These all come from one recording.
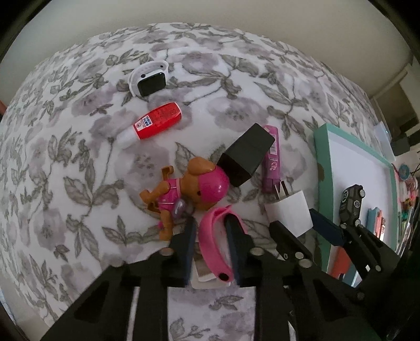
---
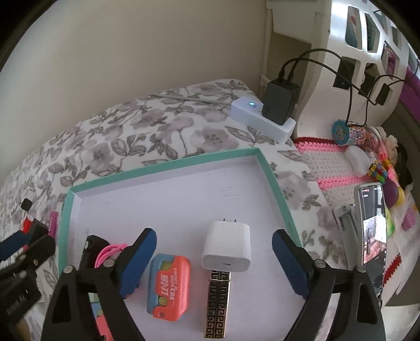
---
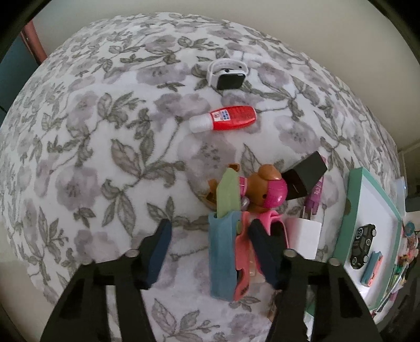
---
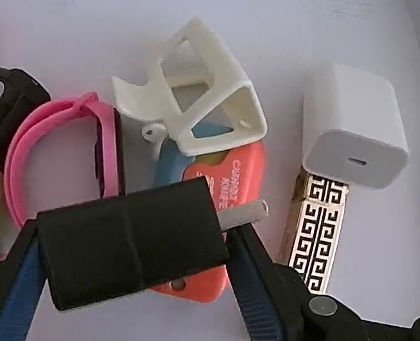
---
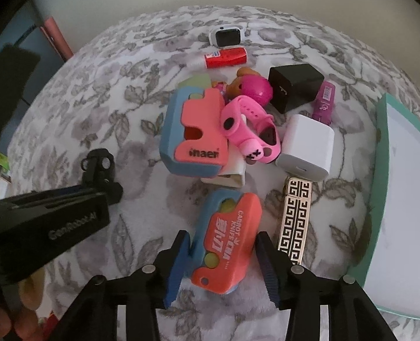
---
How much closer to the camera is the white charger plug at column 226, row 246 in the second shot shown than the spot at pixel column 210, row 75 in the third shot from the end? 4.2 centimetres
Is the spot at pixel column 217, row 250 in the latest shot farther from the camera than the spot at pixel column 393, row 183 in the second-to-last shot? no
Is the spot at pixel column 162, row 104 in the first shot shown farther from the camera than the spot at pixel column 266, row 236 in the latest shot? yes
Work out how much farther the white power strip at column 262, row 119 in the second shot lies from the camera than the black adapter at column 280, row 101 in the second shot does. 4.6 centimetres
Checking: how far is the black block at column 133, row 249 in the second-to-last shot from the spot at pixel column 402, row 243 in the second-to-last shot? 14.0 centimetres
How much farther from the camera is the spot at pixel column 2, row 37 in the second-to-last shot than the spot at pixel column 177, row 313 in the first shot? 5.1 centimetres
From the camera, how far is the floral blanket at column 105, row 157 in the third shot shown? 15.8 centimetres
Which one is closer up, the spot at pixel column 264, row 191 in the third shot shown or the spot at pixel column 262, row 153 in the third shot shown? the spot at pixel column 264, row 191 in the third shot shown
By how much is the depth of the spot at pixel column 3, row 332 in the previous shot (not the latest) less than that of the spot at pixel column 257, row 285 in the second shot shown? 6.9 centimetres
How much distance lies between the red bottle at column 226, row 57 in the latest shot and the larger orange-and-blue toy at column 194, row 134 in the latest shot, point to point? 14.5 centimetres
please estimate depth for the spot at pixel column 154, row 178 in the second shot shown 20.7 centimetres
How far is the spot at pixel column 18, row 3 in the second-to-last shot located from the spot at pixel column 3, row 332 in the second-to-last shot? 17.6 centimetres
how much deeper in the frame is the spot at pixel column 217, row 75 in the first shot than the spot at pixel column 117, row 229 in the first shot 5.8 centimetres
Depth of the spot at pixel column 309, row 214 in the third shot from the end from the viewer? 16.8 centimetres
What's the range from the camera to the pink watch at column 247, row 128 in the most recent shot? 10.4 centimetres
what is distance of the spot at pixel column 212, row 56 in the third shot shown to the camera 20.8 centimetres
